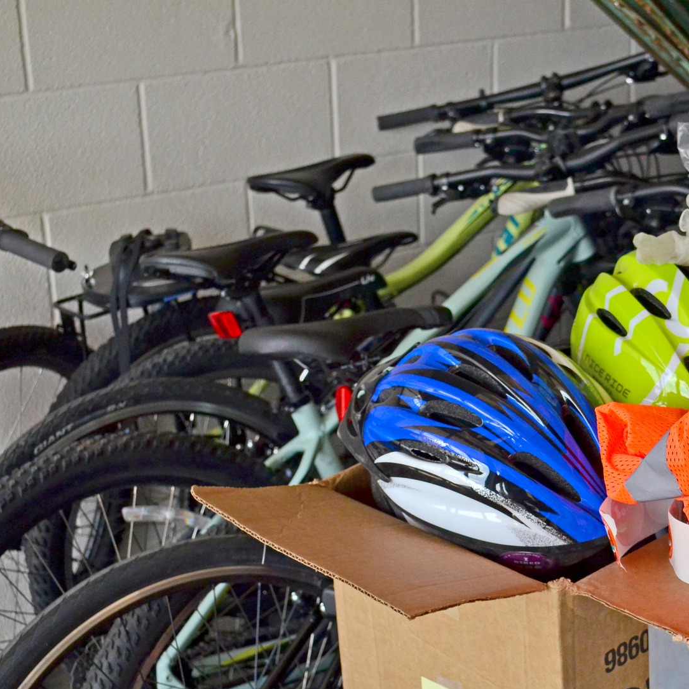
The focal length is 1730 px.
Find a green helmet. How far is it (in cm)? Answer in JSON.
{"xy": [666, 330], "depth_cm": 177.6}
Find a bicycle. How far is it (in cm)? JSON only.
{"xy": [475, 304], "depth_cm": 254.1}
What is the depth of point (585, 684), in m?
1.537
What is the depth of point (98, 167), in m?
2.719
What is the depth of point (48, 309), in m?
2.767
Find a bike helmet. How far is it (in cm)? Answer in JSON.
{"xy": [487, 449], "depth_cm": 172.0}
